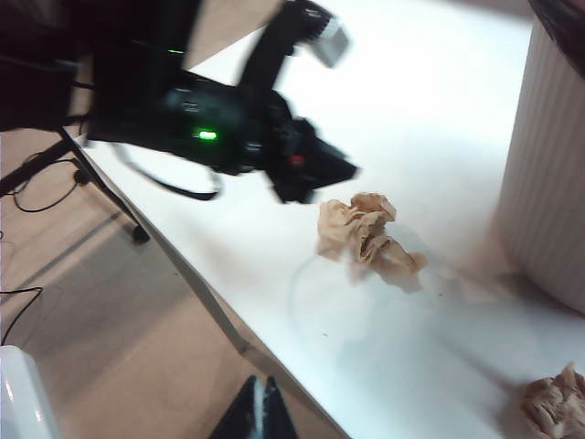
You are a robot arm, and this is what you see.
am i left of the loose wad at (366, 233)
Answer yes or no.
Answer:
yes
What advance is still needed to bring the fingertips level with the loose wad at (366, 233) in centimetres? Just the number.
Answer:
27.6
